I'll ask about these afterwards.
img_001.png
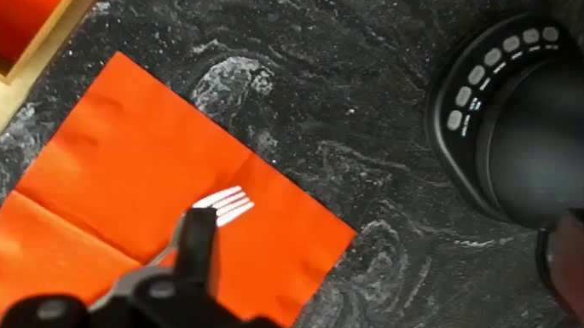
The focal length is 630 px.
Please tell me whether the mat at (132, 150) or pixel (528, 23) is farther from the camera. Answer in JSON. {"value": "pixel (528, 23)"}
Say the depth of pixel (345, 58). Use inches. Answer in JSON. {"value_in": 20.1}
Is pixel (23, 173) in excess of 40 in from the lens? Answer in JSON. {"value": false}
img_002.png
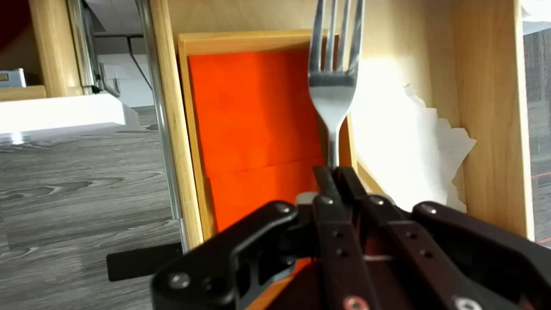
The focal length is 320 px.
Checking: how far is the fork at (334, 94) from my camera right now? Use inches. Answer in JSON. {"value_in": 6.8}
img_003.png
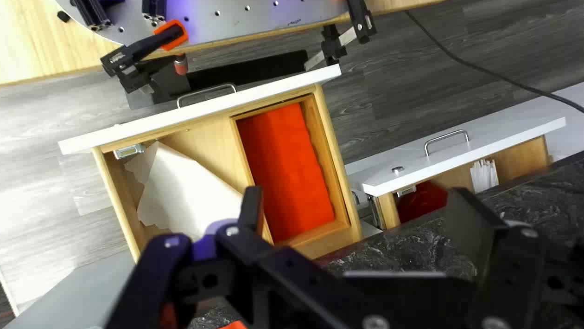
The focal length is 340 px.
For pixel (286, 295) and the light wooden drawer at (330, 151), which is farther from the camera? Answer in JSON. {"value": "light wooden drawer at (330, 151)"}
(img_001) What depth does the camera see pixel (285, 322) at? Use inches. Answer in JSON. {"value_in": 21.1}
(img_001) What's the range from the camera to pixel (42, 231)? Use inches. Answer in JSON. {"value_in": 17.5}
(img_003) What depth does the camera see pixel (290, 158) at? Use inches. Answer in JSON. {"value_in": 25.8}
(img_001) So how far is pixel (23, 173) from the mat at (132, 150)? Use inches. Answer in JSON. {"value_in": 3.0}
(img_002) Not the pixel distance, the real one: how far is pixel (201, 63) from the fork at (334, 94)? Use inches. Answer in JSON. {"value_in": 7.4}
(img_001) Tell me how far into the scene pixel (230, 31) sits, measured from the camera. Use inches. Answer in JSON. {"value_in": 18.4}
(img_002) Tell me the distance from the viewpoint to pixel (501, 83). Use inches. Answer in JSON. {"value_in": 14.5}
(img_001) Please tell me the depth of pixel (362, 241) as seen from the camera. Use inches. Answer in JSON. {"value_in": 21.8}
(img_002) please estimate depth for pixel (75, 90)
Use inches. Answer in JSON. {"value_in": 9.8}
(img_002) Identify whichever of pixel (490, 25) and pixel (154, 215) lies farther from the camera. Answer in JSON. {"value": "pixel (154, 215)"}
